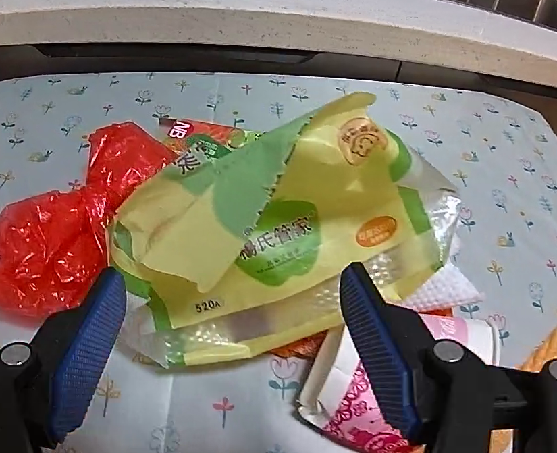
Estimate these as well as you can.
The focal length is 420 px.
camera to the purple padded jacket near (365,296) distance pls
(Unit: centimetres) I don't see the purple padded jacket anywhere in the frame.
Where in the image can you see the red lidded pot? This image doesn't seem to have a red lidded pot in it.
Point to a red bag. (52,241)
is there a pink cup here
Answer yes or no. yes
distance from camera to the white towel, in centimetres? Estimated at 22.1 centimetres.
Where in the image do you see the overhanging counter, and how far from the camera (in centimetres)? (162,20), 34.9 centimetres
